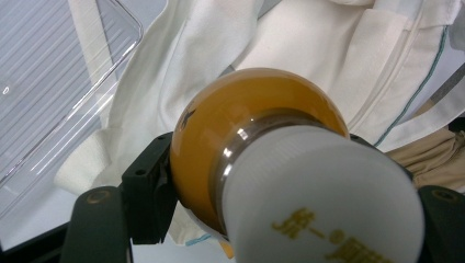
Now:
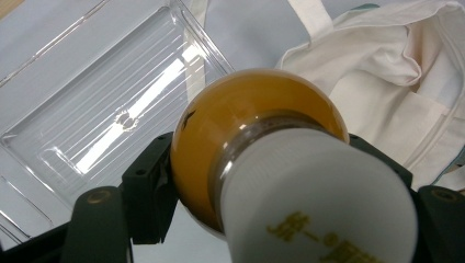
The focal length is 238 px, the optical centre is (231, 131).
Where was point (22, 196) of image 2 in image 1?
out of view
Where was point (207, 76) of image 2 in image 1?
[105, 19]
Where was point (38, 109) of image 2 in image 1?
out of view
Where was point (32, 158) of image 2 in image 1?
out of view
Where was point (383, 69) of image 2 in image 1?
out of view
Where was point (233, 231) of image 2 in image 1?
on the gripper
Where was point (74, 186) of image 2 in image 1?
out of view
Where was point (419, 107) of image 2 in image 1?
[376, 25]
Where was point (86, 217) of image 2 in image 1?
on the gripper
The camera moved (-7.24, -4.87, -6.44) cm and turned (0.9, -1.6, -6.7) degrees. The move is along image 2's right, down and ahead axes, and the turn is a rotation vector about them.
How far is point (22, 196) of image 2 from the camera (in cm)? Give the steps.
Same point in image 1: out of view, so can't triangulate
Depth ≈ 29.0 cm
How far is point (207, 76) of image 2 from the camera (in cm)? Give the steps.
Same point in image 1: (105, 19)
Lens distortion: small
Corrected for the turn = (105, 19) rotated by (-0.9, 1.6, 6.7) degrees = (128, 12)
Shift in x = 128 - 207 = -79 px
Pixels from centre = 128 - 231 = -103 px
Depth = (focal length * move right - pixels from centre * move ahead) / shift = (238 * (-7.24) - (-103) * (-6.44)) / (-79) = (-1723.12 - 663.32) / (-79) = -2386.44 / (-79) = 30.2 cm
